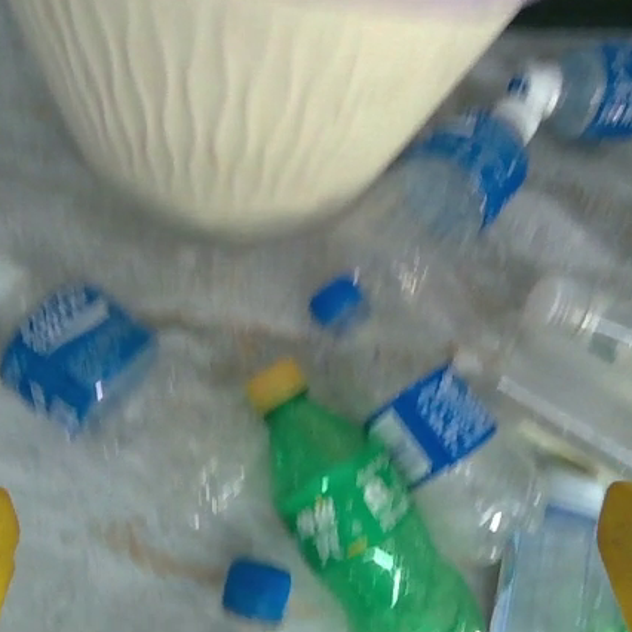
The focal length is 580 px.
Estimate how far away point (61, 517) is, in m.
0.291
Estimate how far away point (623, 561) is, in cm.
8.6
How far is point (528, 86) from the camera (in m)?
0.369
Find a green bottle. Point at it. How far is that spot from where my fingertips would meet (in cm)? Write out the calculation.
Where the fingertips would meet: at (304, 518), depth ~ 9.3 cm
Green bottle: at (340, 494), depth ~ 26.1 cm
Ahead = object depth - fingertip depth = 26.1 - 9.3 = 16.8 cm
Right of the fingertips ~ 1.8 cm
Down from the fingertips ~ 5.3 cm
Straight-line distance = sqrt(ahead**2 + right**2 + down**2) = sqrt(16.8**2 + 1.8**2 + 5.3**2) = 17.7 cm
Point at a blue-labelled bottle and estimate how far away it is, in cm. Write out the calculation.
Position in the image: (76, 353)
Edge pixels: (5, 383), (89, 283)
Apparent span = sqrt((89 - 5)**2 + (383 - 283)**2) = 131 px
Real span ~ 5.8 cm
Depth = focal length * real span / apparent span = 580 * 5.8 / 131 = 25.7 cm
